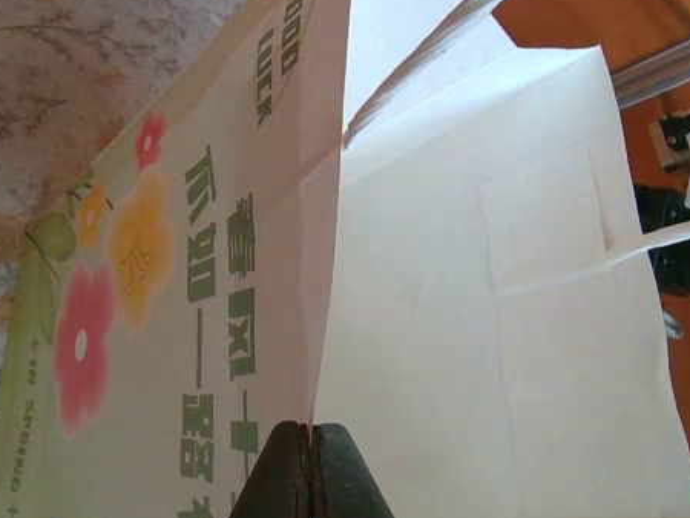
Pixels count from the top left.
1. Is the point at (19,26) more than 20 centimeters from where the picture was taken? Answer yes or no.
Yes.
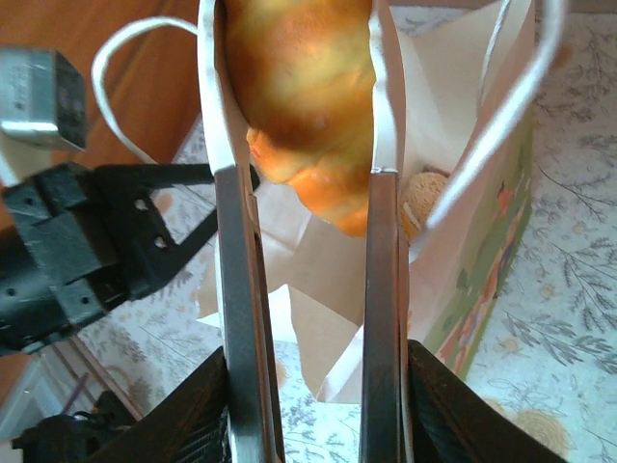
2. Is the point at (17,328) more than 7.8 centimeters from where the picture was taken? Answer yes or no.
Yes.
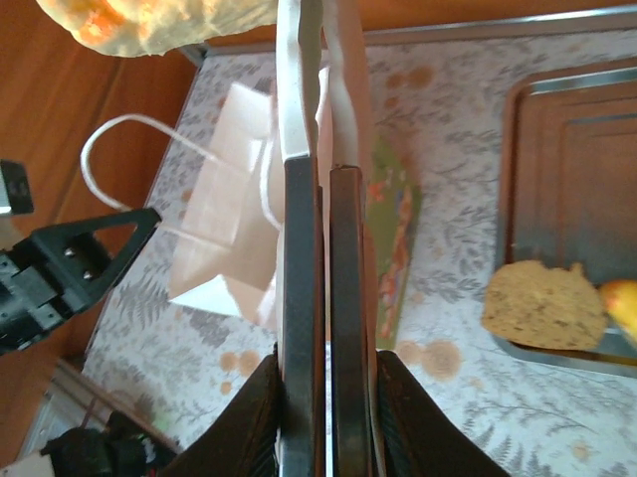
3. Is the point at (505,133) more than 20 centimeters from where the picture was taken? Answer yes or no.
Yes.
